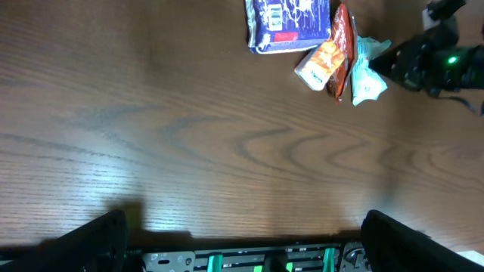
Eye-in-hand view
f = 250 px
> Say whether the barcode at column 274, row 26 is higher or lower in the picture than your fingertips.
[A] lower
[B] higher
[B] higher
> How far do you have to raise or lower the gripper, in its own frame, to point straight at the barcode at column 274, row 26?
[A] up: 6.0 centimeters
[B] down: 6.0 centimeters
[A] up: 6.0 centimeters
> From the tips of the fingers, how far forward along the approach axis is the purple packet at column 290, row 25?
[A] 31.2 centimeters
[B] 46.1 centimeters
[A] 31.2 centimeters
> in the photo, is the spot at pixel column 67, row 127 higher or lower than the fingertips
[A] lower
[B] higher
[B] higher
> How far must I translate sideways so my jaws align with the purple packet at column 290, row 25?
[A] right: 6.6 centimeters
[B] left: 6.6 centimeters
[A] right: 6.6 centimeters
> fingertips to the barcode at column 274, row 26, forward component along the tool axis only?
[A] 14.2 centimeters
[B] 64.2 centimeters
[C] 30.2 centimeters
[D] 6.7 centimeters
[C] 30.2 centimeters
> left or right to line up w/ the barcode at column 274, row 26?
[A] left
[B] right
[B] right
